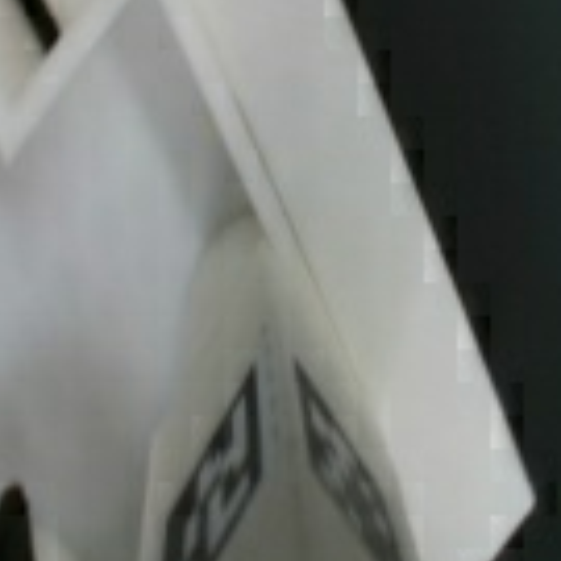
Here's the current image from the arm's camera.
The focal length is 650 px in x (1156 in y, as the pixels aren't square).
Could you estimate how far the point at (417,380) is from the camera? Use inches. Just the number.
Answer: 5.0
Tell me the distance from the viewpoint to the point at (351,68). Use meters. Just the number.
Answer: 0.114
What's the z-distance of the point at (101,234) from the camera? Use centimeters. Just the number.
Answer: 14.2
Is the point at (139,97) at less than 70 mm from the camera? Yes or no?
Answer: no
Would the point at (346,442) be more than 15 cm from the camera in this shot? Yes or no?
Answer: no
